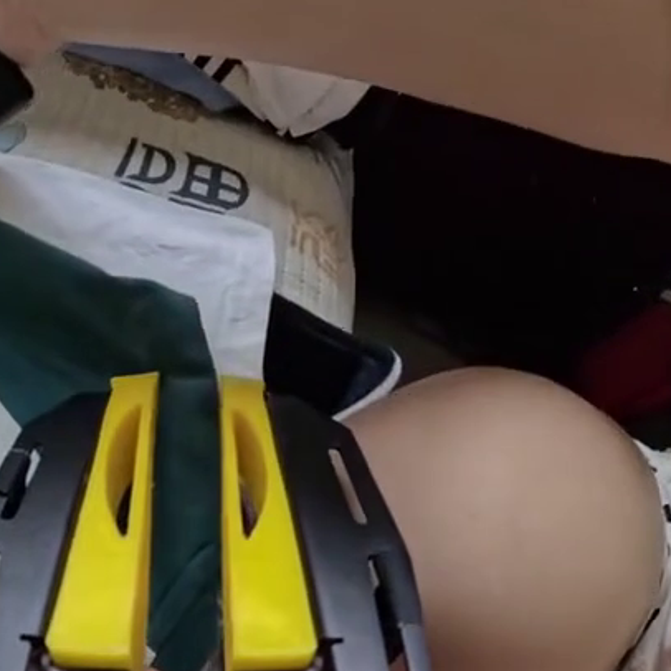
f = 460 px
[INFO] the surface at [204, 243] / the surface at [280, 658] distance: 11.7 inches.
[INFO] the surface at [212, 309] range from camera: 11.4 inches.
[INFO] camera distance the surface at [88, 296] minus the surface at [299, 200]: -9.7 inches.
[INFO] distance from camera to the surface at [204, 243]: 12.6 inches.
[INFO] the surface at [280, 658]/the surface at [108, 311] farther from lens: The surface at [108, 311].
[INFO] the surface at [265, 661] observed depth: 2.3 inches.
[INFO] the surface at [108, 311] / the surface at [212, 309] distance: 3.0 inches.
